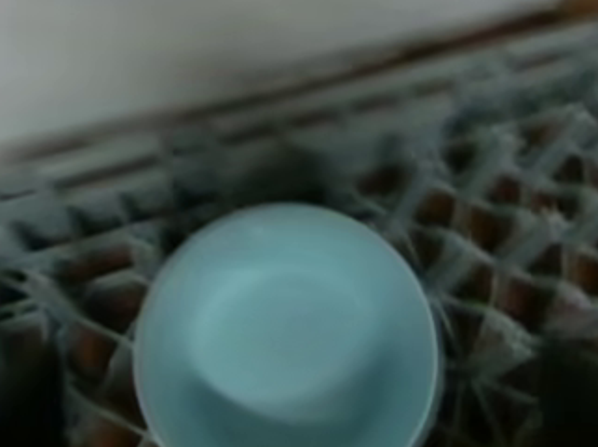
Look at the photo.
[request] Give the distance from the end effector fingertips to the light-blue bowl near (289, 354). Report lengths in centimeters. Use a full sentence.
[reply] Measured from the fingertips, the light-blue bowl near (289, 354) is 18.0 cm away.
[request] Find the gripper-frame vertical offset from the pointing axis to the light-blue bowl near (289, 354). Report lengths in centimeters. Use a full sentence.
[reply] The up/down move of the end effector in its own frame that lines it up with the light-blue bowl near (289, 354) is 11.7 cm down.
